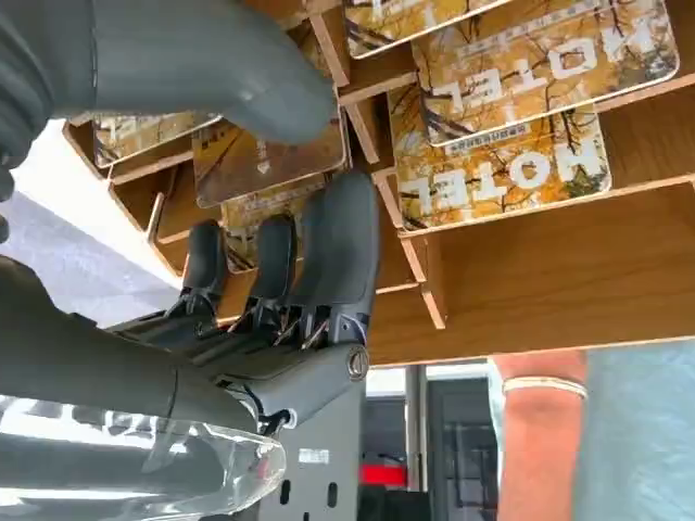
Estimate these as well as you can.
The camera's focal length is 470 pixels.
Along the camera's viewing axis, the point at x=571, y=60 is 11.6 centimeters out.
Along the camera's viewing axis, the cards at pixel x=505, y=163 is 13.7 centimeters out.
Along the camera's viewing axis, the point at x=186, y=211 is 19.9 centimeters out.
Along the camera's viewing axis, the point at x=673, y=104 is 15.4 centimeters out.
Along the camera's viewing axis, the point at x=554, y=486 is 41.5 centimeters out.
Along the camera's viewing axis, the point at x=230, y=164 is 15.1 centimeters out.
